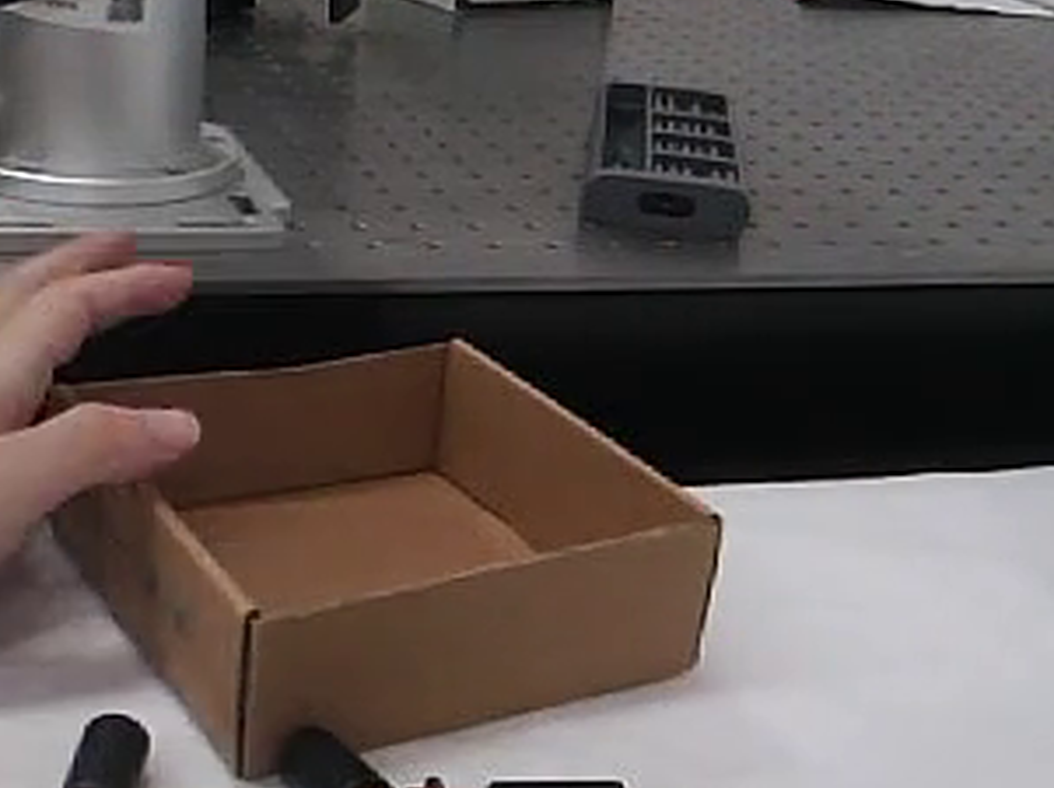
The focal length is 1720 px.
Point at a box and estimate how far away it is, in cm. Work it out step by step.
Position in the image: (397, 551)
Edge pixels: (96, 588), (715, 519)
Size in the image = √((715 - 96)² + (588 - 519)²) = 623 px
Real size ≈ 17.7 cm
Depth = focal length · real size / size in the image = 1720 · 17.7 / 623 = 48.9 cm
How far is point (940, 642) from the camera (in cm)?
53.2
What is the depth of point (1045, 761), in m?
0.477
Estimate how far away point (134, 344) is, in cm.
59.3
